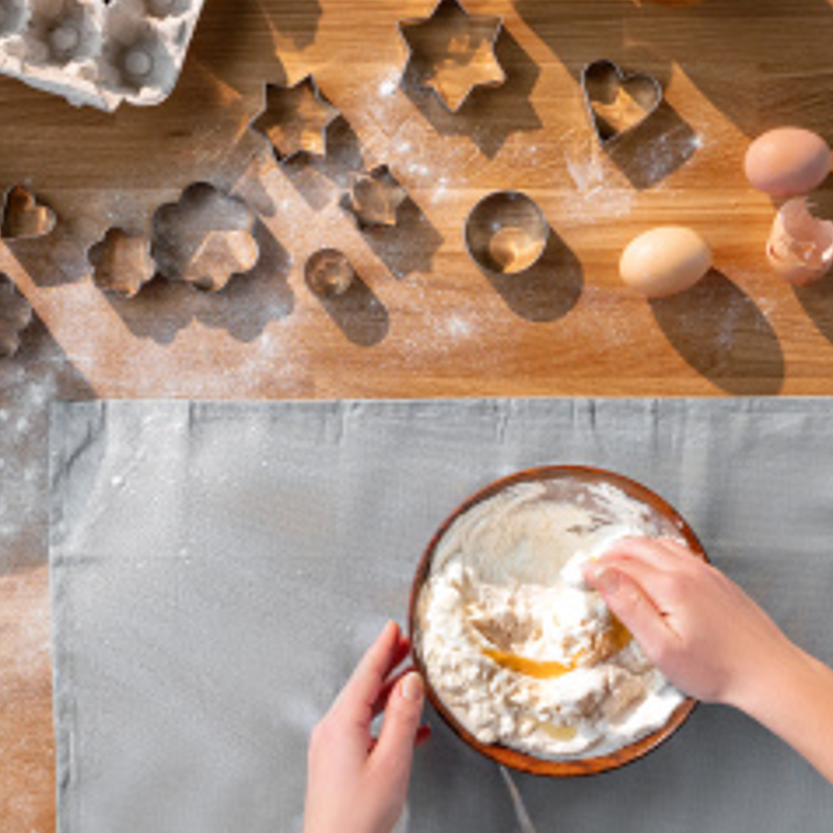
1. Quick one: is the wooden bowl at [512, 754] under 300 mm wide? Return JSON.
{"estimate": true}
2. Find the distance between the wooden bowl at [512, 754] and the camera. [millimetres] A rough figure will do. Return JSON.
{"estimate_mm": 891}
